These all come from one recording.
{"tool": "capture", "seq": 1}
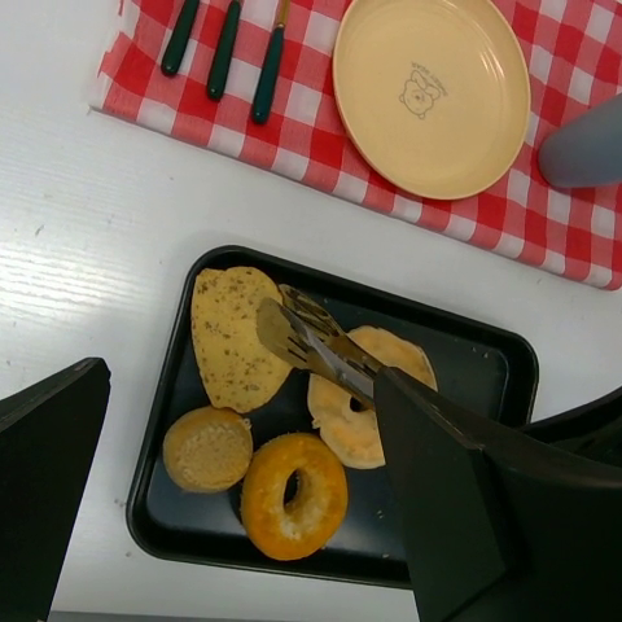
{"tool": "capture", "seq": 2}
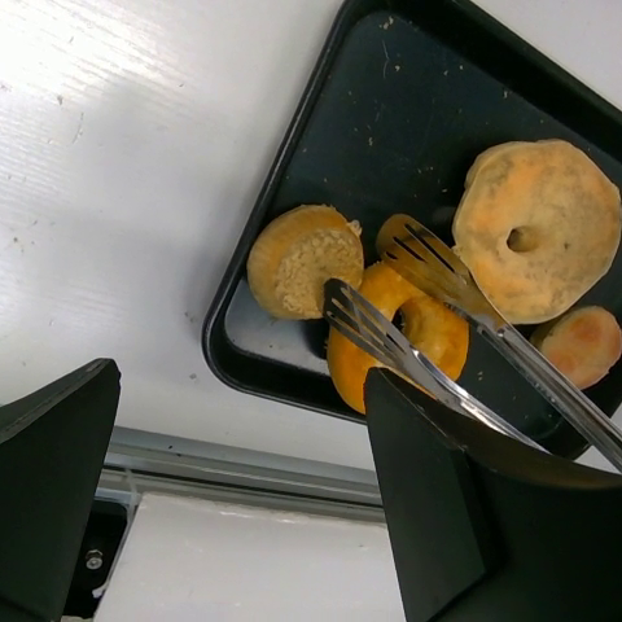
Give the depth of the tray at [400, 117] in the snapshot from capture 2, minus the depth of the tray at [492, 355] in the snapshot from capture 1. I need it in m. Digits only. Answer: -0.20
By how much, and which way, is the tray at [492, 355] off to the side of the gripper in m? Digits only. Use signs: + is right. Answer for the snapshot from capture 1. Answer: 0.23
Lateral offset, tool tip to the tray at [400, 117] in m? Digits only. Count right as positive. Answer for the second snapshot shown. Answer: 0.09
